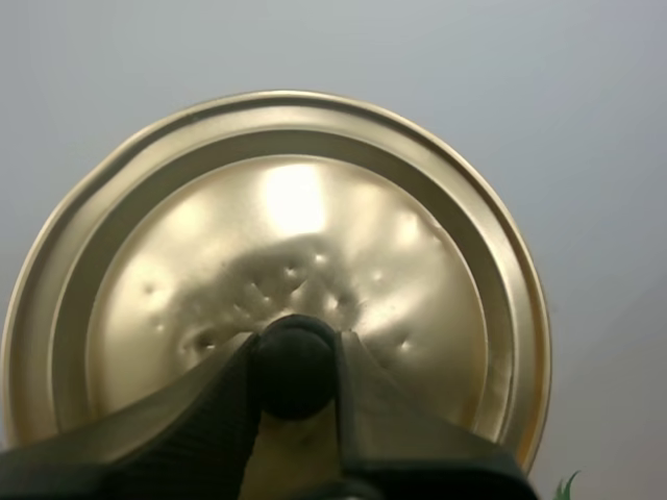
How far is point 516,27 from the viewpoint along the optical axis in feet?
1.054

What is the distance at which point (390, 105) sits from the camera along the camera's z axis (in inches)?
11.81

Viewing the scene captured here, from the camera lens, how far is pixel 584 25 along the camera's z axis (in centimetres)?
33.2

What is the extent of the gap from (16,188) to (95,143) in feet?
0.190

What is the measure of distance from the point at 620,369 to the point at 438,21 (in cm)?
31.2

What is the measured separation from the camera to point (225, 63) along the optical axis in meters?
0.284

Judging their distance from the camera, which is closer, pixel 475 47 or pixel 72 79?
pixel 72 79

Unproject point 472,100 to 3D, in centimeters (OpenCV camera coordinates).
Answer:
(10.3, -11.6, 31.6)

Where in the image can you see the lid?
(312, 251)

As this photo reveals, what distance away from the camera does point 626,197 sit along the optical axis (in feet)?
1.082

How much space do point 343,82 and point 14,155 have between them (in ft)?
0.751

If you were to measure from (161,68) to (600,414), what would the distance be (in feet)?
1.379

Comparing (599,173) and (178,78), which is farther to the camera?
(599,173)

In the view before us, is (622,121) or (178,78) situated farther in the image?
(622,121)

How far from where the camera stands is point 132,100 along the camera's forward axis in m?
0.276

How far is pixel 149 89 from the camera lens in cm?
27.7

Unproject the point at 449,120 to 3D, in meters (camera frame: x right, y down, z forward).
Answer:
(0.083, -0.099, 0.310)

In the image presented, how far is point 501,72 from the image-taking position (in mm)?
321
